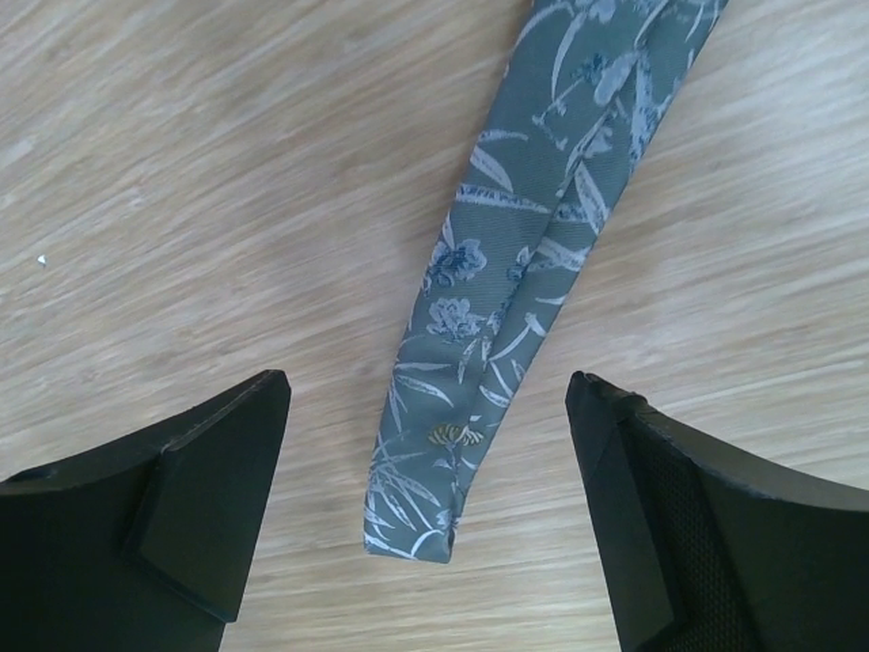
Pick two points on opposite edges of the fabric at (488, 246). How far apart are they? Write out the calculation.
Actual size ≈ 4.6 cm
Edges: (444, 224), (571, 287)
Size in pixels = √((571 − 444)² + (287 − 224)²) = 142 px
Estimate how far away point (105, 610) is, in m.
0.07
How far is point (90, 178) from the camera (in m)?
0.21
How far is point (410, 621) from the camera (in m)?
0.28
